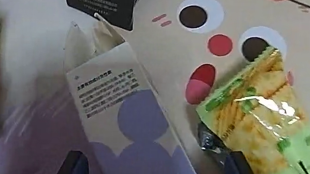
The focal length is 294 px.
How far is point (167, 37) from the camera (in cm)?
18.0
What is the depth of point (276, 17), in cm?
17.4
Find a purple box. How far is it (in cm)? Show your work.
Location: (141, 150)
Edges: (97, 161), (170, 124)
Apparent span = sqrt((170 - 97)^2 + (161 - 124)^2) = 82 px
Physical span: about 3.5 cm
Depth = focal length * physical span / apparent span = 294 * 3.5 / 82 = 12.5 cm
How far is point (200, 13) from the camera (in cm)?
18.3
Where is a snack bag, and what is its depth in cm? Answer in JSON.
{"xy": [287, 140], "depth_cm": 12.3}
